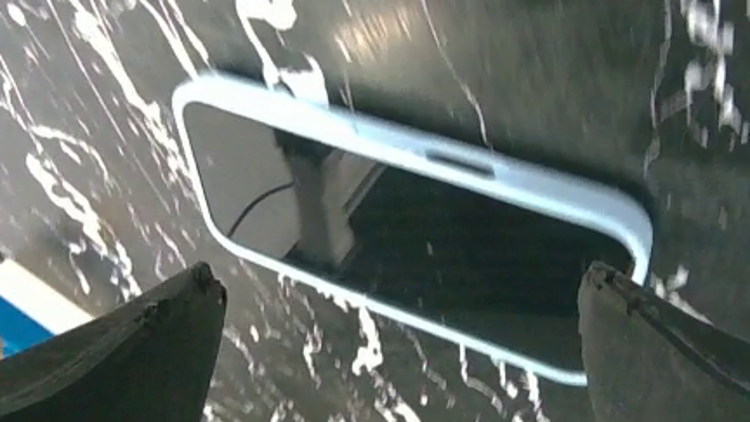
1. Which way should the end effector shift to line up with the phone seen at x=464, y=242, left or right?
Right
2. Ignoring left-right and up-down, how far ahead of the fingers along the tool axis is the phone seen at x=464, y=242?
Roughly 3.5 centimetres
